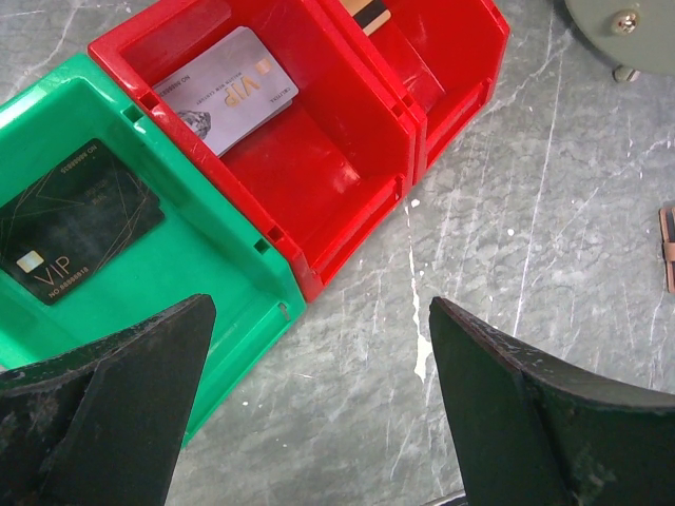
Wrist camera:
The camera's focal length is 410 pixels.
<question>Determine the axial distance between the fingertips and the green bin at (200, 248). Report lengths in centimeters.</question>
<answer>Around 10.1 cm.</answer>
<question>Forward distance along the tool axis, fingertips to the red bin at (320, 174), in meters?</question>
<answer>Around 0.170 m.</answer>
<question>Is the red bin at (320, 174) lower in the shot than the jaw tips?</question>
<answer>Nope.</answer>
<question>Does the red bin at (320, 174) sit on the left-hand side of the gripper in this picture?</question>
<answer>Yep.</answer>
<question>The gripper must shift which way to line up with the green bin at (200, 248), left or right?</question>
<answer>Left.</answer>
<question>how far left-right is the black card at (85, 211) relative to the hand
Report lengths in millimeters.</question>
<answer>Left 155 mm.</answer>
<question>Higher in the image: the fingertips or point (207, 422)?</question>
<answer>The fingertips.</answer>
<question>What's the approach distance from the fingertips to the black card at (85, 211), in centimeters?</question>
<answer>Around 9.8 cm.</answer>
